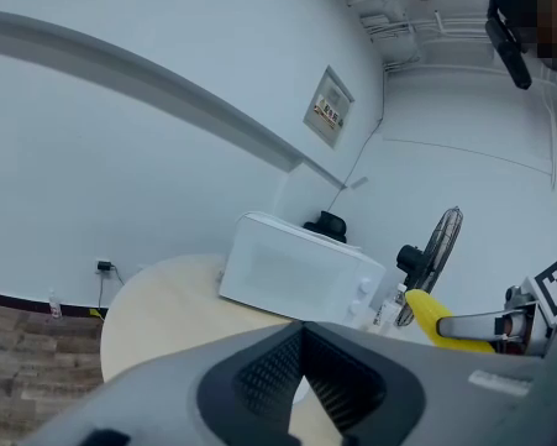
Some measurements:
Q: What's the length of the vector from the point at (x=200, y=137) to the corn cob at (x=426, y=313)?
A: 1271 mm
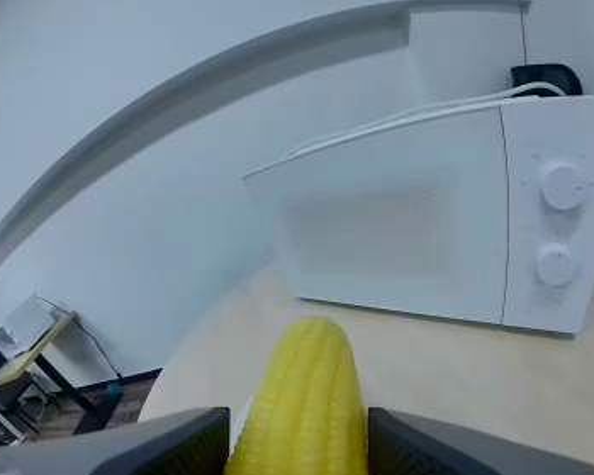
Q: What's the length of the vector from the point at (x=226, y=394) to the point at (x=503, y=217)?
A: 413 mm
